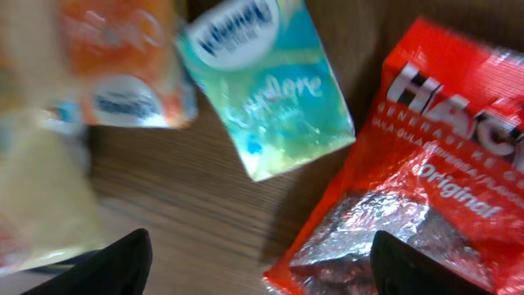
How far do I shift left or right to line up with the packet near x=250, y=46? Give it in centimeters. Positive means right.
-0.4

Would a 3 centimeters advance of the TCP along its approach vector fall short of the packet near x=250, y=46?
yes

